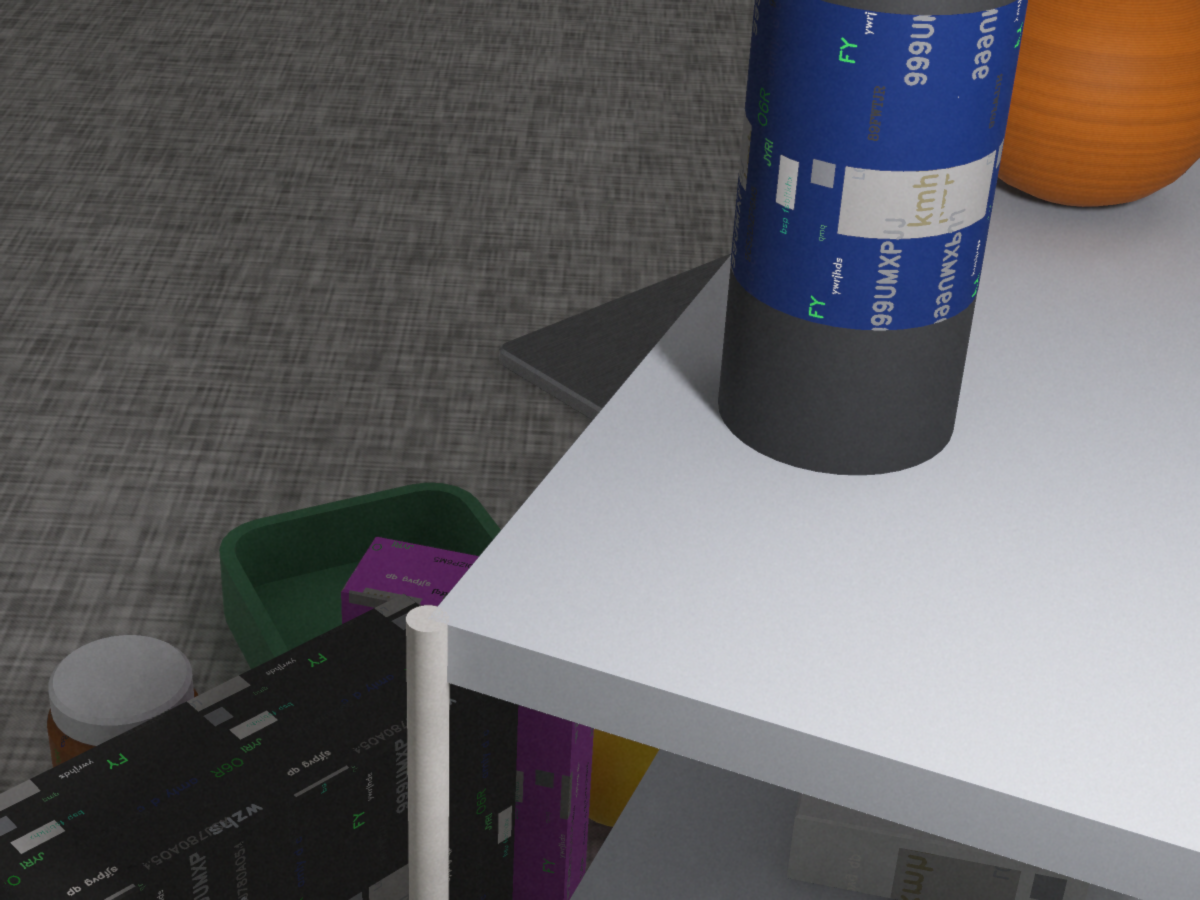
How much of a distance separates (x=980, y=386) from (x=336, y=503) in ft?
1.80

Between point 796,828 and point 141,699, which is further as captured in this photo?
point 141,699

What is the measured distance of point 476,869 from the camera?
64.7 cm

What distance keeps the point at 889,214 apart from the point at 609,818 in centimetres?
46.3

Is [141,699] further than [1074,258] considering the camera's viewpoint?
Yes

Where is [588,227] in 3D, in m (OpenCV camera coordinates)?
(-0.008, -0.161, 1.373)

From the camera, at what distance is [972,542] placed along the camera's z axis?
0.44 m

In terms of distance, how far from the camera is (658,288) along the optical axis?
127.2 centimetres

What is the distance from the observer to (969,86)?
16.08 inches

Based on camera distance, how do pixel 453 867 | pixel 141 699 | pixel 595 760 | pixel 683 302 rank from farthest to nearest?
1. pixel 683 302
2. pixel 595 760
3. pixel 141 699
4. pixel 453 867

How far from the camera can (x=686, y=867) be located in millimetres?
578

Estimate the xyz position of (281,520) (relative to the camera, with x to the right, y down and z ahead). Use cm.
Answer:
(-16.4, 3.6, 97.5)

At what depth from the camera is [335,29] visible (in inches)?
66.57

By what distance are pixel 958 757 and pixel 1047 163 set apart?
0.25 m

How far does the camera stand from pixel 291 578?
99.4 centimetres

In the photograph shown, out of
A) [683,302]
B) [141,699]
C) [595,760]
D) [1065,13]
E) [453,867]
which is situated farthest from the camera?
[683,302]

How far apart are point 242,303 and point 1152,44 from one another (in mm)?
811

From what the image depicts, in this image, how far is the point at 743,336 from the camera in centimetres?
45.6

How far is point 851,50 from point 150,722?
318 millimetres

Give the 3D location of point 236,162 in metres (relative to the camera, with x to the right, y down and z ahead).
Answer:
(-0.276, -0.219, 1.440)

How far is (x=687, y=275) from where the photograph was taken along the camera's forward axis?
1290 mm

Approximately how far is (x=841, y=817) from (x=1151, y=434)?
15.5 centimetres

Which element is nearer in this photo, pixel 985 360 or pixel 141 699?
pixel 985 360
